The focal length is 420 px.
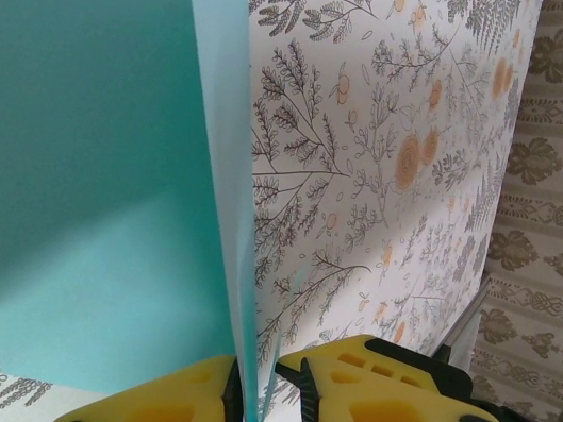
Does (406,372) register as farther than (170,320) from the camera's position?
Yes

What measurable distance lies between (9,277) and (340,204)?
0.164 metres

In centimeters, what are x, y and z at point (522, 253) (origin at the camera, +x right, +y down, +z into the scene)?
(36.7, 6.5, 64.3)

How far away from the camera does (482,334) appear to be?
28.05 inches

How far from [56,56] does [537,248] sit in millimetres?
696

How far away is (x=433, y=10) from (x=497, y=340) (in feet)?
2.019

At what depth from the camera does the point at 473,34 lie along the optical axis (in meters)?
0.335

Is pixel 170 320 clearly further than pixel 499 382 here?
No

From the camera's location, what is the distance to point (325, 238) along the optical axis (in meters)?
0.223

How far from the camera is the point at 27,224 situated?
0.095 m

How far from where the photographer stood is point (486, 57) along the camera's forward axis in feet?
1.251

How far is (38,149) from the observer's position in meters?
0.092

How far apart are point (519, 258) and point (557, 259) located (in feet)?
0.157

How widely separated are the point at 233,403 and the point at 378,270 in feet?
0.759

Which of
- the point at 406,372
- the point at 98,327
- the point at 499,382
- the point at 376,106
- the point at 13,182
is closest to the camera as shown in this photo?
the point at 13,182

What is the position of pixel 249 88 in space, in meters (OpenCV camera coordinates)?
(-0.012, -0.044, 0.149)

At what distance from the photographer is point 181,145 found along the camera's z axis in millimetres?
105

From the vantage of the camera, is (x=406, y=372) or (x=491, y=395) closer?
(x=406, y=372)

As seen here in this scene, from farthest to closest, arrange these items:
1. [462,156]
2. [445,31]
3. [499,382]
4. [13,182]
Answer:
[499,382], [462,156], [445,31], [13,182]

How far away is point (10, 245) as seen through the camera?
0.312 ft

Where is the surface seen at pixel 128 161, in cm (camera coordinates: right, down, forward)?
(-3.8, -1.2, 10.0)

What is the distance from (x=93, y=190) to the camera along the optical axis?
0.325 ft

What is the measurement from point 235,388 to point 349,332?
0.703 ft
